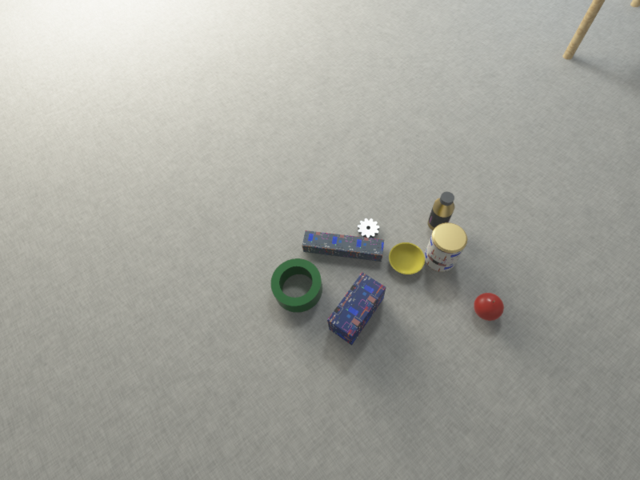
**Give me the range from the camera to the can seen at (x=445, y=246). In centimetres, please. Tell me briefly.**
The can seen at (x=445, y=246) sits about 80.7 cm away.

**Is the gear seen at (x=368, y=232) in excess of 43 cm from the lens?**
yes

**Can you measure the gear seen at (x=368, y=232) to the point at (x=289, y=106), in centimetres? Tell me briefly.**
roughly 51.6 cm

